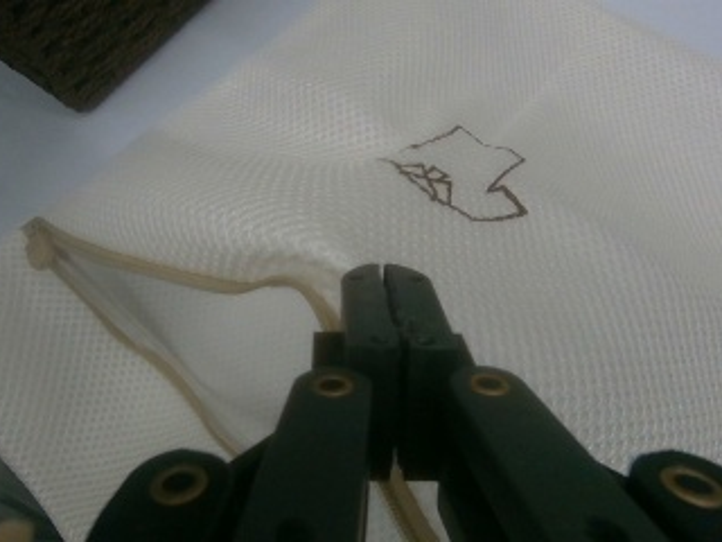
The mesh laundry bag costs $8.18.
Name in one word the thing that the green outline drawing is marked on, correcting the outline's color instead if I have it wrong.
Brown
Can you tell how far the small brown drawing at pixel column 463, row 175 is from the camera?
251mm
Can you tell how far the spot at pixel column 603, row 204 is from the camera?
247mm
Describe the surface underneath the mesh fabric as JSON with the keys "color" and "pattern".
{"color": "white", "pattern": "plain"}
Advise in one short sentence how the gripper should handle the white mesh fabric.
Pinch a fold of the mesh gently and lift it slowly so it doesn't snag or tear.
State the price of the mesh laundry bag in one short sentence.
The mesh laundry bag costs $8.18.
